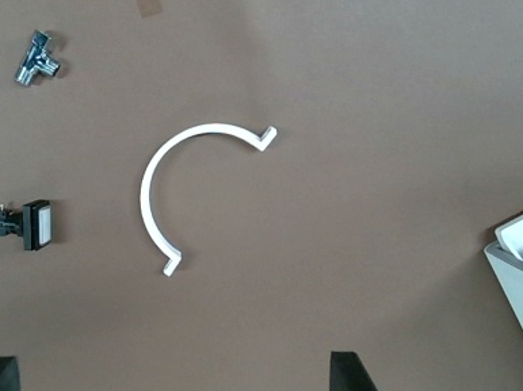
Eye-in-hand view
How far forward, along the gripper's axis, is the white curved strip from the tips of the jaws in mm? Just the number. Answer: 410
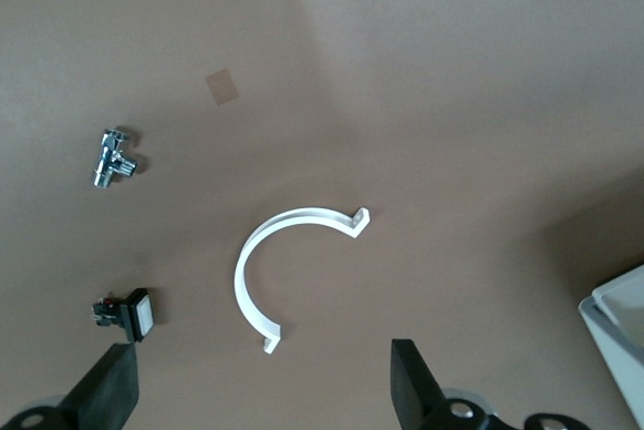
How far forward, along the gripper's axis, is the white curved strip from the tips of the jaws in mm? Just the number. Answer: 282
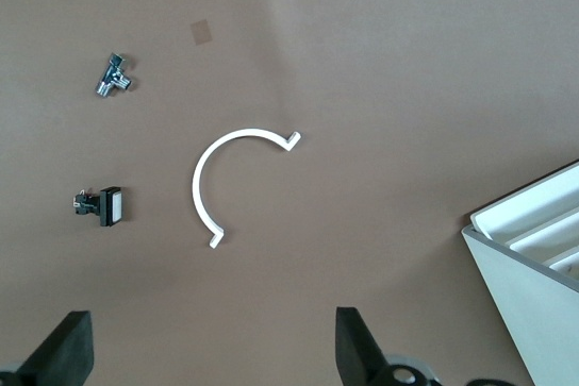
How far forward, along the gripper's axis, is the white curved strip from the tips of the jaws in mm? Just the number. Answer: 409
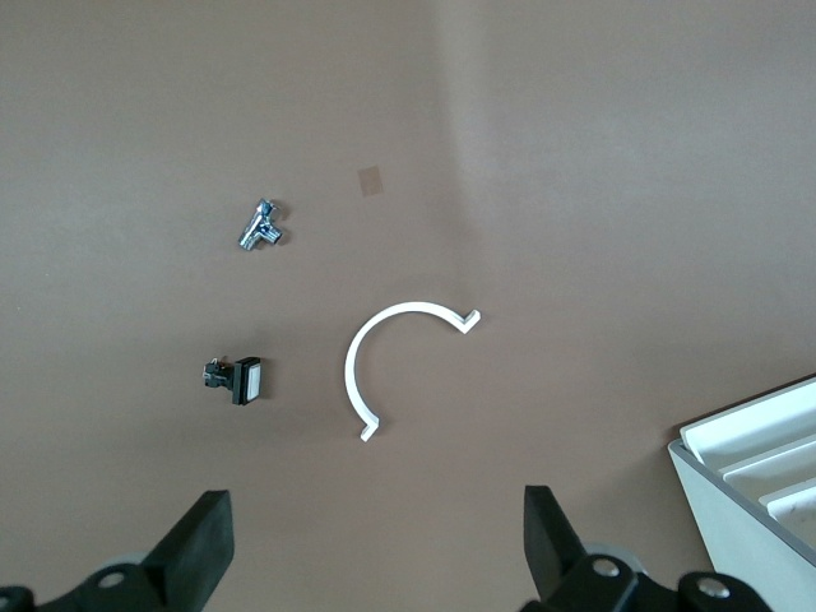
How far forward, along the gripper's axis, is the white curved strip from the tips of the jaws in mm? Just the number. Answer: 407
